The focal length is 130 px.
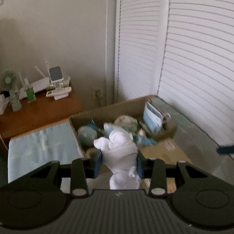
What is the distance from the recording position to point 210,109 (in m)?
0.342

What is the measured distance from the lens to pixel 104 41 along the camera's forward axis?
81.0cm

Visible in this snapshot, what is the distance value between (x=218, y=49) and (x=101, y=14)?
746 millimetres

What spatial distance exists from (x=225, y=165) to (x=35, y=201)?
16.20 inches

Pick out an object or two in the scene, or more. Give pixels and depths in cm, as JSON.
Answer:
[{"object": "box", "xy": [109, 108], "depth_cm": 34.5}, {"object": "white cloth", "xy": [120, 146], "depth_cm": 13.7}]

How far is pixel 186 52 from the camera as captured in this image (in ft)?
1.183

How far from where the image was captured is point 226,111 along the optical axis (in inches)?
11.47

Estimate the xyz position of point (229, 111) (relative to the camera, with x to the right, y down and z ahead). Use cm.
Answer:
(31.9, -1.8, 28.1)

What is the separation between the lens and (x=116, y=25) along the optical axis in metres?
0.720

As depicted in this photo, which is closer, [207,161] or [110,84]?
[207,161]

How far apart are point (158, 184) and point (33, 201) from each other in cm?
6.6

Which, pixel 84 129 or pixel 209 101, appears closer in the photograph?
pixel 84 129

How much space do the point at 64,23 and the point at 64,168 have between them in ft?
2.807

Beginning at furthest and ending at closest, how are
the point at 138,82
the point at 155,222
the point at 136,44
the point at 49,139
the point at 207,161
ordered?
the point at 138,82 → the point at 136,44 → the point at 49,139 → the point at 207,161 → the point at 155,222

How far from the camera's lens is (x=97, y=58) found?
0.858 metres

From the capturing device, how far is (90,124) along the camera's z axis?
1.082 ft

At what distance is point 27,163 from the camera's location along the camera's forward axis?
27.0 centimetres

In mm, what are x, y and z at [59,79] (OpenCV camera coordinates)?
(-285, -186, 603)
